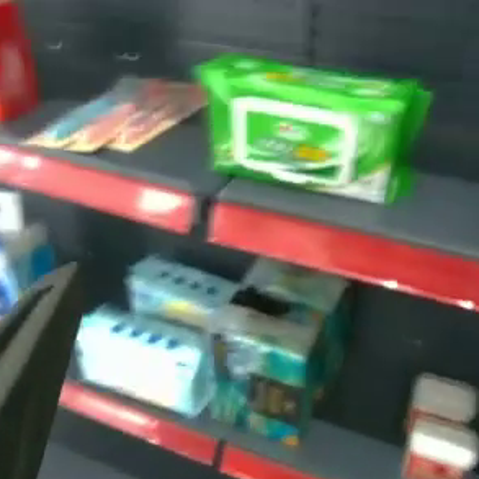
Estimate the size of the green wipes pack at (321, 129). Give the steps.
Actual size ≈ 18.9 cm
Edge pixels: (206, 112), (408, 143)
Size in pixels = sqrt((408 - 206)^2 + (143 - 112)^2) = 204 px
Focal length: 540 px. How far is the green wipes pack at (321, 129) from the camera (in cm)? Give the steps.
Distance from the camera = focal length * actual size / size in pixels = 540 * 18.9 / 204 = 50.0 cm
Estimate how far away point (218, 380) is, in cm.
70.7
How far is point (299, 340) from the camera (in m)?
0.65
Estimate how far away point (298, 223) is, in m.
0.48
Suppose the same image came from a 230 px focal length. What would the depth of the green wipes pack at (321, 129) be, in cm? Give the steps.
Distance from the camera = focal length * actual size / size in pixels = 230 * 18.9 / 204 = 21.3 cm
